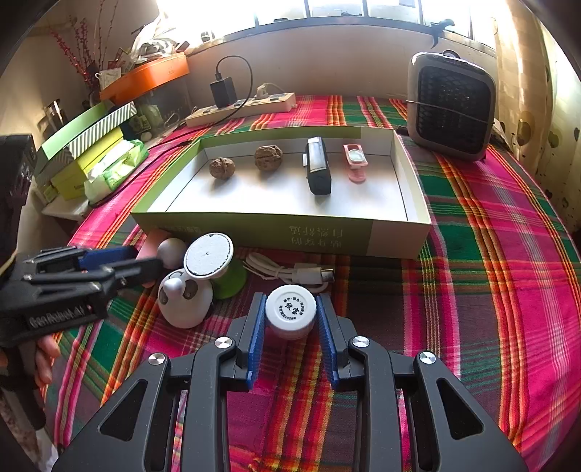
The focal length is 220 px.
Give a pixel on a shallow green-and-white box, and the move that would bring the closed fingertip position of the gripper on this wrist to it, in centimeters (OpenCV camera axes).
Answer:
(399, 232), offset (6.6, -4.3, -0.7)

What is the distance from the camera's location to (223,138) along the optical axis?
9.92 inches

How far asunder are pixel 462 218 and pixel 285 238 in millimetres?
159

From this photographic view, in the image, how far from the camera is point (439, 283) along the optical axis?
12.5 centimetres

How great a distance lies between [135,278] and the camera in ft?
0.408

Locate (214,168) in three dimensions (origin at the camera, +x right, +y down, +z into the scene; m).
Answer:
(-0.080, -0.081, 0.222)

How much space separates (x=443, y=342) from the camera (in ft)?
0.328

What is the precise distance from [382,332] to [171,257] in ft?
0.502

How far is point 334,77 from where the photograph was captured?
1.430 feet

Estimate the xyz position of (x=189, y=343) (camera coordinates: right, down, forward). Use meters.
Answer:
(-0.065, 0.065, 0.126)

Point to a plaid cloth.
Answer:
(490, 254)

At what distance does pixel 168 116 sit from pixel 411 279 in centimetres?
67.8

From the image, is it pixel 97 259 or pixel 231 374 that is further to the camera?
pixel 97 259

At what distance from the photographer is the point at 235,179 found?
236 mm

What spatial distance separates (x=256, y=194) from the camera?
0.211 m

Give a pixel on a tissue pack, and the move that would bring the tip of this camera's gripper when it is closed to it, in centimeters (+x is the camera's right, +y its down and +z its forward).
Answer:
[112, 170], offset (-30.7, -16.4, 15.5)

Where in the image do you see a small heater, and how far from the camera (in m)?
[450,105], 0.170 m

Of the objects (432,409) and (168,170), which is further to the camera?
(168,170)

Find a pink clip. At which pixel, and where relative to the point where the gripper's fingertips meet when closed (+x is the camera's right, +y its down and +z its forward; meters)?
(354, 160), offset (0.060, -0.113, 0.059)

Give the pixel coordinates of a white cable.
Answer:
(290, 270)

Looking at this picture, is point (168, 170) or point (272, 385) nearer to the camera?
point (272, 385)

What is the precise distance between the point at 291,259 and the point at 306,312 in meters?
0.052

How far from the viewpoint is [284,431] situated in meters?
0.086
